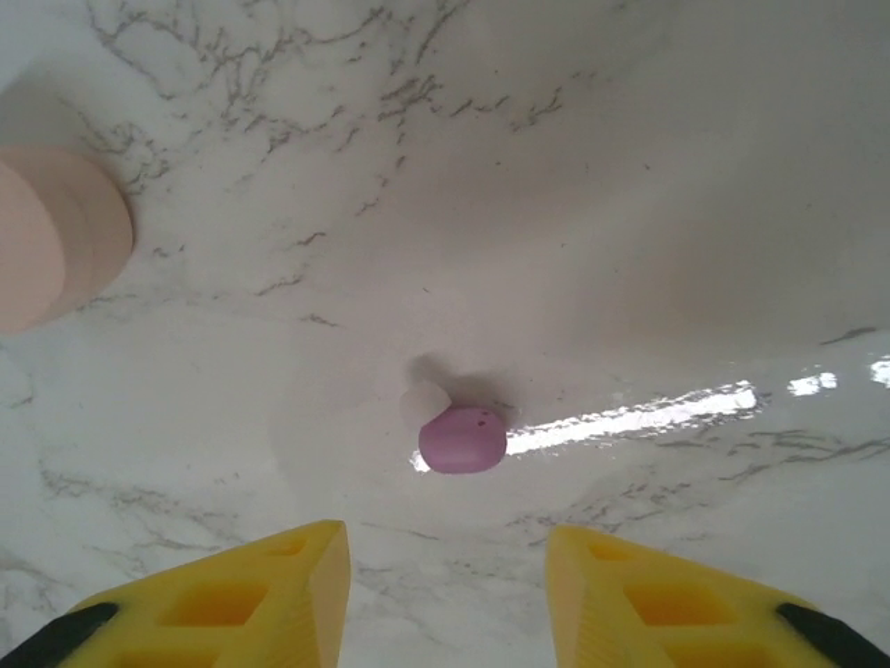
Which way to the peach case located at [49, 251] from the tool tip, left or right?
Left
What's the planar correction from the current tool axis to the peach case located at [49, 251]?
94mm to the left; 35mm up
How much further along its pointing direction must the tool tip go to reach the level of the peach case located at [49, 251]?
55mm
